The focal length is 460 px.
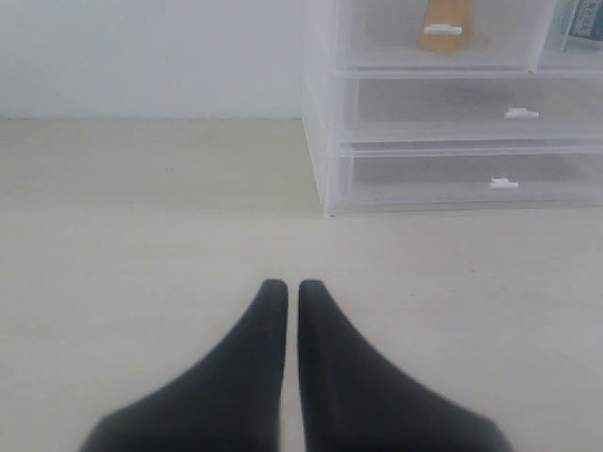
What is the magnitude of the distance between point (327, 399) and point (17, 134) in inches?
25.35

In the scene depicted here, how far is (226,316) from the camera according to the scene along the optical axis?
0.34 m

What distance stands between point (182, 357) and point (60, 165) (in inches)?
12.62

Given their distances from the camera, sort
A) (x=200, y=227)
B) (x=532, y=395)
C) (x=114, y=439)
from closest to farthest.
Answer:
1. (x=114, y=439)
2. (x=532, y=395)
3. (x=200, y=227)

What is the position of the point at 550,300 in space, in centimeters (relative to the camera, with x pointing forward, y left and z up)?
(37.2, -19.9, -7.6)

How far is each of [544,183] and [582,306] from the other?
0.14m

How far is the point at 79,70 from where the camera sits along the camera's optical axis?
0.61 meters

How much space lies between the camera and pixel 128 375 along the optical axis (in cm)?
30.0

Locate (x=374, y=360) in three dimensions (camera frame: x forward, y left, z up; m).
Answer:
(0.079, -0.013, -0.026)

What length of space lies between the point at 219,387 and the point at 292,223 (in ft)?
1.24

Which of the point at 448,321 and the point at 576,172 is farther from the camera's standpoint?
the point at 576,172

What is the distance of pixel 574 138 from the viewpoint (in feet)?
1.45

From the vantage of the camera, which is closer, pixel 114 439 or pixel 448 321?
pixel 114 439

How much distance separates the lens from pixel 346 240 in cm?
42.4

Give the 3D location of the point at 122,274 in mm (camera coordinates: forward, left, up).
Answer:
(379, 143, -56)

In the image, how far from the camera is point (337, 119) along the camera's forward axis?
0.42 m

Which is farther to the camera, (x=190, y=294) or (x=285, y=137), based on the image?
(x=285, y=137)

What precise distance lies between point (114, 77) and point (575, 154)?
551 millimetres

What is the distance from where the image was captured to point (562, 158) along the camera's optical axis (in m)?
0.45

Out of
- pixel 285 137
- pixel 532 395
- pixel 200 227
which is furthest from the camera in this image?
pixel 285 137

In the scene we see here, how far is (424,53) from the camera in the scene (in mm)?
391

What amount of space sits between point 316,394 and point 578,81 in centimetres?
44.0

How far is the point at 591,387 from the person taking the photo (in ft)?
1.00
